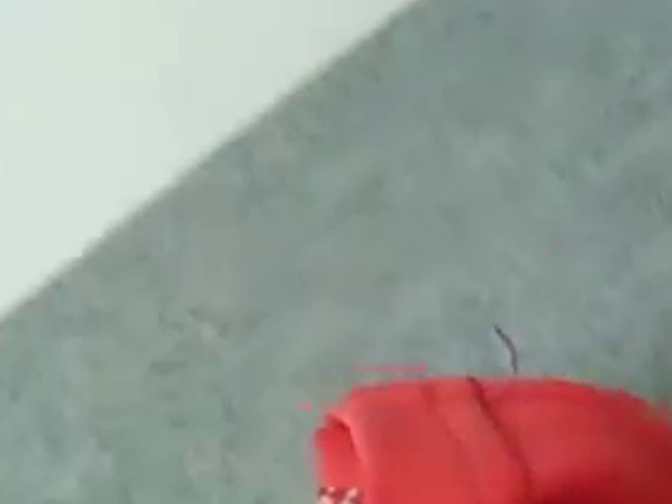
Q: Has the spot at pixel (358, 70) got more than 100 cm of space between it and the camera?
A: no
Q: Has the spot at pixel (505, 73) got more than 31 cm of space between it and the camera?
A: yes
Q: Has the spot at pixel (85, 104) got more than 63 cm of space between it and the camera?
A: no
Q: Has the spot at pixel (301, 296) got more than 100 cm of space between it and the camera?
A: no
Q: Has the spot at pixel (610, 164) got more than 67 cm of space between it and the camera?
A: no
